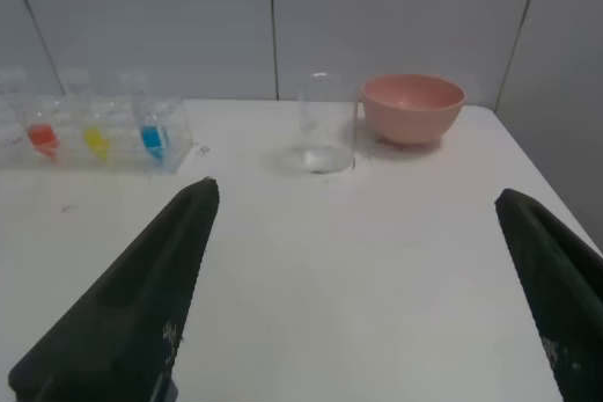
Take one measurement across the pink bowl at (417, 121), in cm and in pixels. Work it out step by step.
Physical size ≈ 12.5 cm
Edge pixels: (365, 109), (460, 109)
Size in pixels = 460 − 365 = 95 px
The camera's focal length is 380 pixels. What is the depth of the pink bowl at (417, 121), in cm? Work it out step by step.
Depth = focal length × physical size ÷ size in pixels = 380 × 12.5 ÷ 95 = 50.0 cm
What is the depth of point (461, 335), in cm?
30.2
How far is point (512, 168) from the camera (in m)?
0.506
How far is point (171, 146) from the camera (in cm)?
49.6
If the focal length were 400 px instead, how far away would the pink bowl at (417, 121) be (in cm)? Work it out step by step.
Depth = focal length × physical size ÷ size in pixels = 400 × 12.5 ÷ 95 = 52.6 cm
